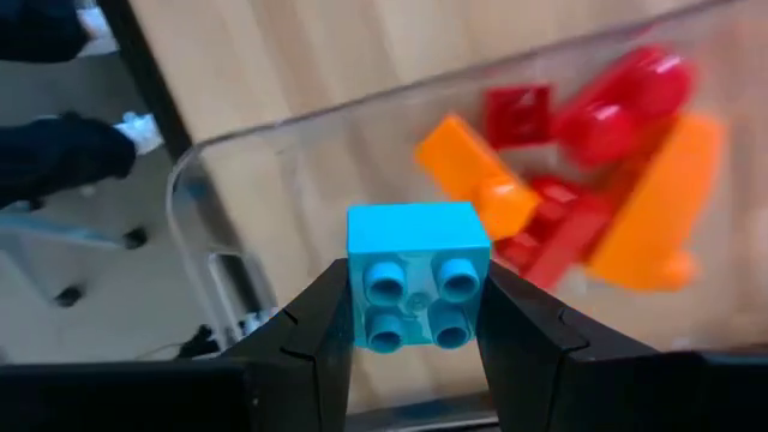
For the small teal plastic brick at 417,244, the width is 32mm.
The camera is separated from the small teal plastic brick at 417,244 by 89mm.
